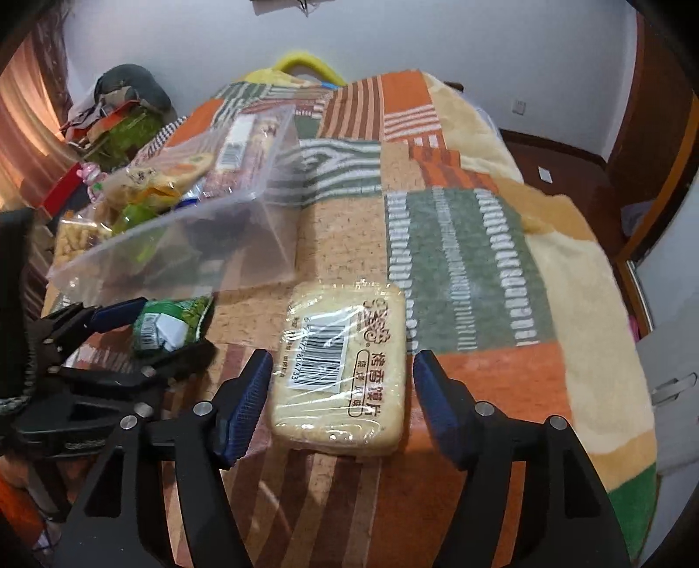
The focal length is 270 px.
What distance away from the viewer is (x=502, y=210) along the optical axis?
16.3 centimetres

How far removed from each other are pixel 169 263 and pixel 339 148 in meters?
0.235

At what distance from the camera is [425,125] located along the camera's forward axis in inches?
14.76

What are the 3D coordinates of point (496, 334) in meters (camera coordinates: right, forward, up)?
(0.085, 0.130, -0.024)

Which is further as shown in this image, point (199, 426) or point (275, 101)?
point (275, 101)

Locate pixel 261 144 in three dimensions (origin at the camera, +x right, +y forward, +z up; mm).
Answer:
(-54, 159, 99)

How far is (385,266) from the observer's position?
0.556 ft

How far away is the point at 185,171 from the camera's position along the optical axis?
182 millimetres

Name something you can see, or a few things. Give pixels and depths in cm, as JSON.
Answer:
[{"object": "patchwork blanket", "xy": [459, 245], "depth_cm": 16.2}, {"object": "wrapped biscuit pack", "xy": [343, 365], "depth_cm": 10.5}]

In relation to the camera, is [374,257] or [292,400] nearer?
[292,400]

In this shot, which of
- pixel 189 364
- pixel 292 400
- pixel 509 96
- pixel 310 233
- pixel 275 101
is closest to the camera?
pixel 292 400

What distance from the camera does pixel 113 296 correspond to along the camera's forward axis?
172 millimetres

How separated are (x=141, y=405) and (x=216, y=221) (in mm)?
94

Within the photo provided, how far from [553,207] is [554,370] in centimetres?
16.9

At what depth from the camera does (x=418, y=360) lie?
10.8 cm

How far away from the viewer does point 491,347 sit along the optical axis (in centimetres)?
12.7

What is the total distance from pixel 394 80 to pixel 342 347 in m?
0.611

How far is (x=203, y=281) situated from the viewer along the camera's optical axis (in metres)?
0.167
